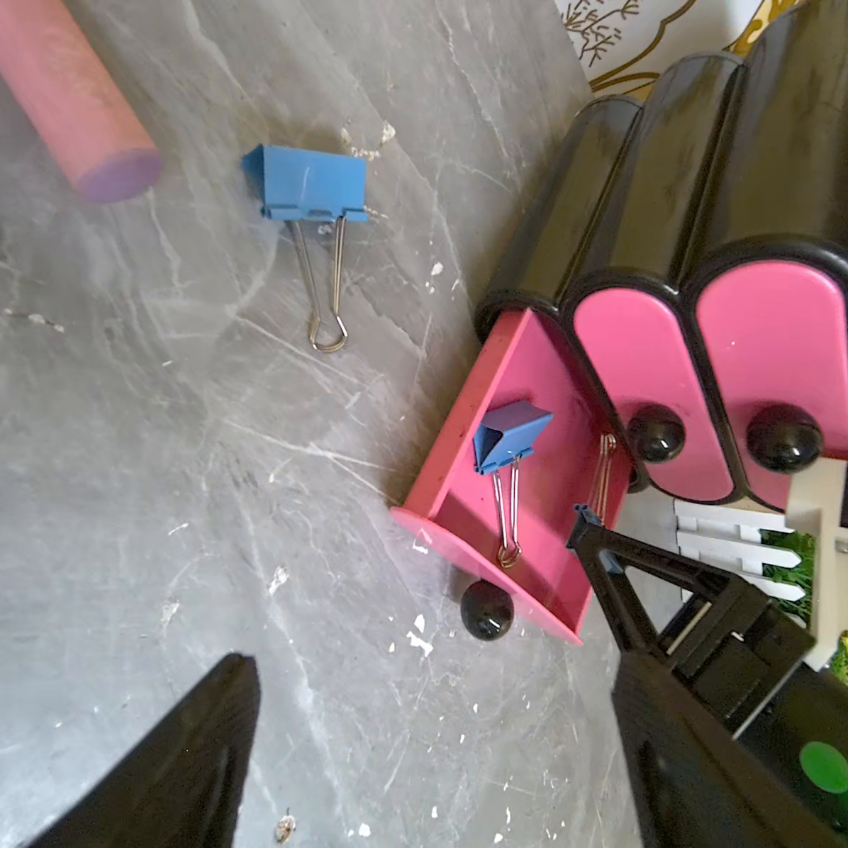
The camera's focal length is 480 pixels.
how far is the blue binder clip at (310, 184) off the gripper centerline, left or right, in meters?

left: 0.050 m

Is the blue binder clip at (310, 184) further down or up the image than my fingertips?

up

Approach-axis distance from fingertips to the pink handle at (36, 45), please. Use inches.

about 3.5 in

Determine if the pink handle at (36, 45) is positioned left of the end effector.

yes

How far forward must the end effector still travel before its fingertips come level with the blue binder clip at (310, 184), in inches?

about 6.1 in

